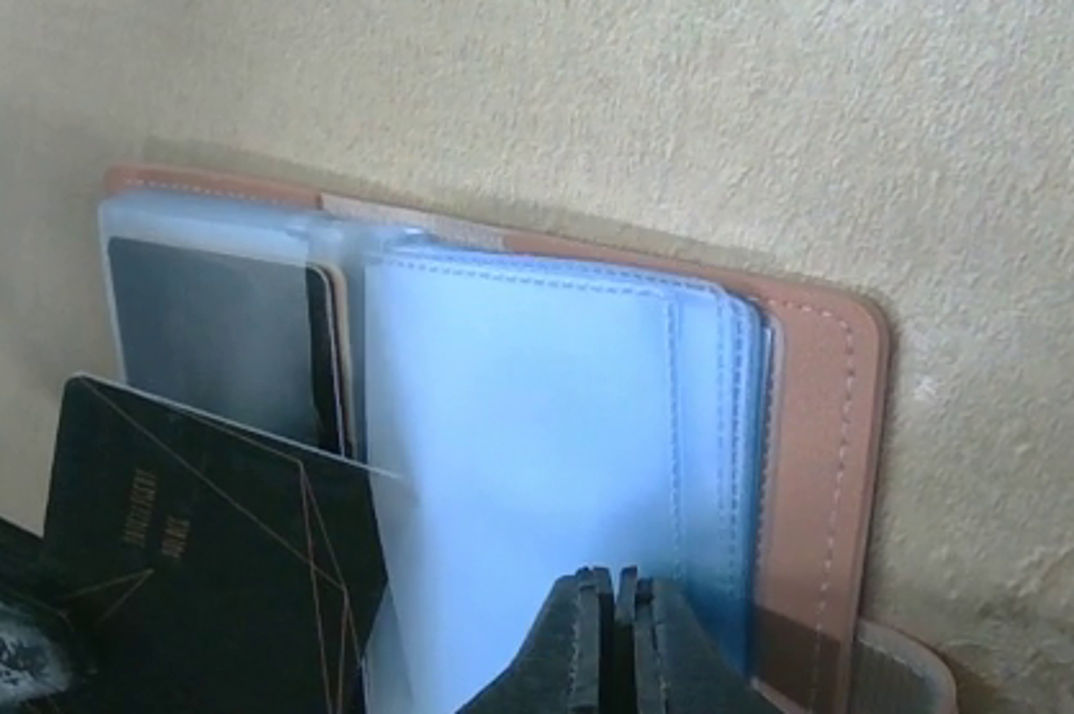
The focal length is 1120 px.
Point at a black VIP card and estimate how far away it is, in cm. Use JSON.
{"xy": [211, 543], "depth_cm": 18.4}
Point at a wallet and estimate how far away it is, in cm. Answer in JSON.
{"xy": [823, 319], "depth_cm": 13.4}
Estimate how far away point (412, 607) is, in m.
0.182
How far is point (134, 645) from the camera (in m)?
0.186
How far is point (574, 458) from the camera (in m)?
0.155
